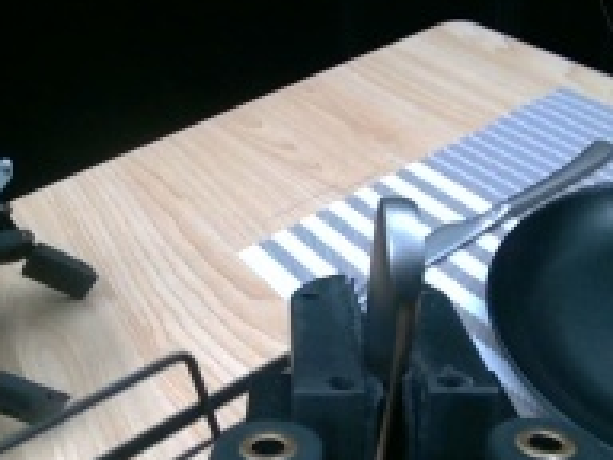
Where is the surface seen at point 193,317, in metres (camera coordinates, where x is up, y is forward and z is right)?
(-0.051, 0.401, -0.066)

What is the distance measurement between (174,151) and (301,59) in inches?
42.03

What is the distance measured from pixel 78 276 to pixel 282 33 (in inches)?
46.47

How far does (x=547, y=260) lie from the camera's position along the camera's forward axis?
0.377 m

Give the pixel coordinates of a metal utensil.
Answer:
(397, 263)

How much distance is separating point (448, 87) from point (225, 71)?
968mm

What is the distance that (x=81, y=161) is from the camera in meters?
1.402

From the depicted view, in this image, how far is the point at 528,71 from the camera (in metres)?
0.578

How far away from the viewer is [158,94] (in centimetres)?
141.7

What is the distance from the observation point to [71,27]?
126.4 centimetres

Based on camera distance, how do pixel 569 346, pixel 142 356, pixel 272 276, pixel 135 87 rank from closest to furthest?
1. pixel 569 346
2. pixel 142 356
3. pixel 272 276
4. pixel 135 87

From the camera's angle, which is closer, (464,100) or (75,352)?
(75,352)

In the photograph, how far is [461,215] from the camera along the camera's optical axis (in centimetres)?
44.3

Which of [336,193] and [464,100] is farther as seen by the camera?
[464,100]

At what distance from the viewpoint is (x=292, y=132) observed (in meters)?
0.548

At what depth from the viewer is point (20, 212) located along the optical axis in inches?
19.87

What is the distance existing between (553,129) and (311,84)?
8.11 inches

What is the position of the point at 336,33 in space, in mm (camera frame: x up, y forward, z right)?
(433, 1576, 67)
